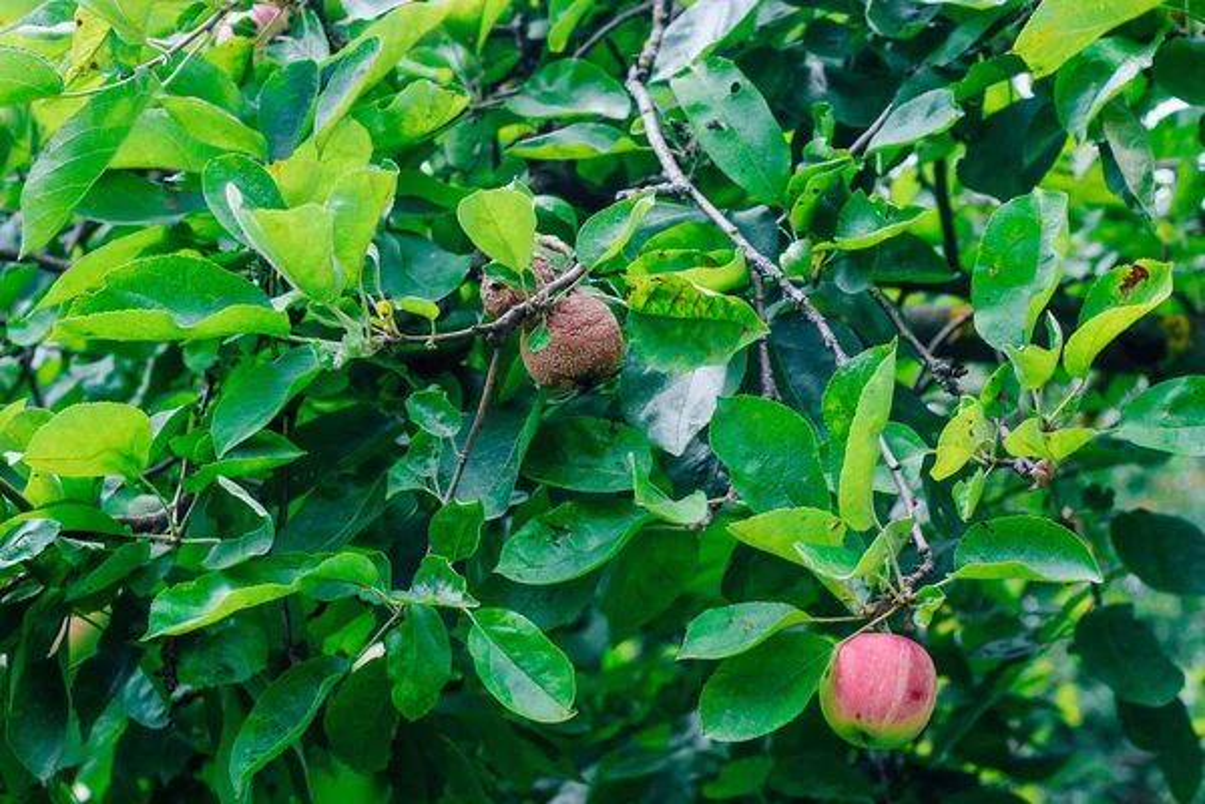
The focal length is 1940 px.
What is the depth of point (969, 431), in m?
0.790
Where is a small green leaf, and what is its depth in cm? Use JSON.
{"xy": [860, 427], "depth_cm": 76.5}
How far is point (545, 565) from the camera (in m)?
0.844
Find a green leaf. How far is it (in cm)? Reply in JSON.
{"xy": [171, 304], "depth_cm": 84.6}
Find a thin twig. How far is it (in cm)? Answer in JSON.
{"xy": [507, 316], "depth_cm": 86.1}
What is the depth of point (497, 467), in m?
0.907
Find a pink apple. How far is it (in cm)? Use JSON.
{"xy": [878, 690], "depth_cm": 79.3}
